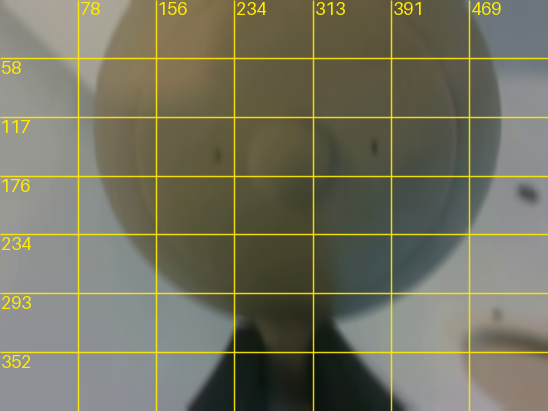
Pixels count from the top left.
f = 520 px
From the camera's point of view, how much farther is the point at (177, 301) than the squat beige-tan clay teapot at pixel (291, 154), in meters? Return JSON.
{"result_m": 0.306}
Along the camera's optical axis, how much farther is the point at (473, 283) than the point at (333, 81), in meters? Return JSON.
{"result_m": 0.222}
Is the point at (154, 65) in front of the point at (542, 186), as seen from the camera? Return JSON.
{"result": true}
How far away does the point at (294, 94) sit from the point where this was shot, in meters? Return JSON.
{"result_m": 0.091}
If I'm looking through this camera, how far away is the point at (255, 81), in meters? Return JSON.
{"result_m": 0.091}
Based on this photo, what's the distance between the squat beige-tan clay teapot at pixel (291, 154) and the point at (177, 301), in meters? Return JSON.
{"result_m": 0.326}
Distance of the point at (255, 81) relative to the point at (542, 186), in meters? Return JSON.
{"result_m": 0.178}
